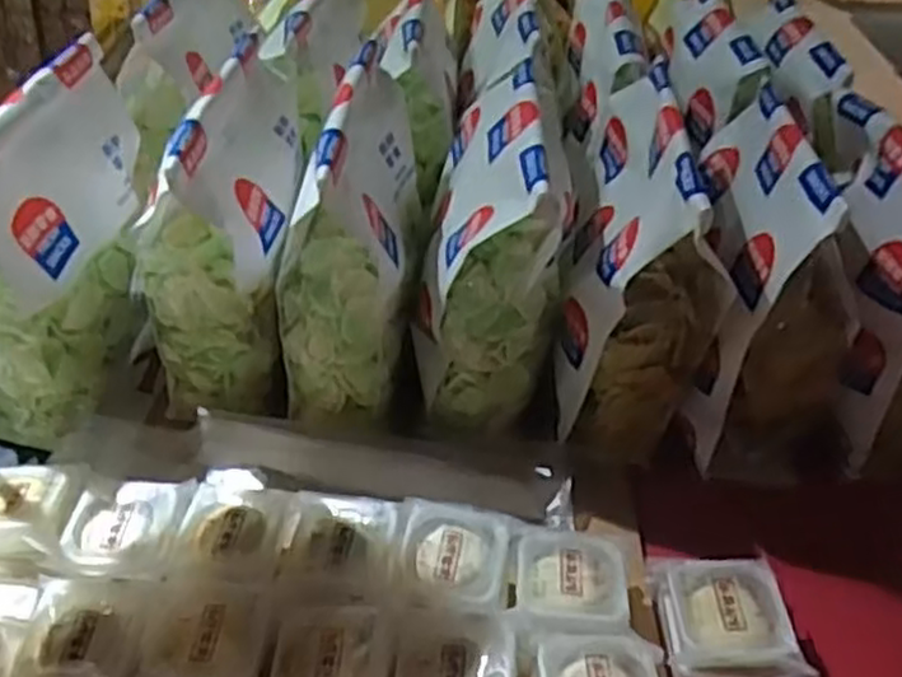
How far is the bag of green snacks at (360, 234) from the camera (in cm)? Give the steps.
Endpoints: (377, 40), (305, 422)
True span ≈ 35.5 cm
Span in pixels = √((377 - 305)² + (422 - 40)²) = 389 px
Focal length ≈ 880 px
Distance from the camera = focal length × true span / span in pixels = 880 × 35.5 / 389 = 80.3 cm
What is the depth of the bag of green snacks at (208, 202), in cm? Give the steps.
Endpoints: (240, 38), (191, 417)
True span ≈ 35.5 cm
Span in pixels = √((240 - 191)² + (417 - 38)²) = 382 px
Distance from the camera = focal length × true span / span in pixels = 880 × 35.5 / 382 = 81.8 cm
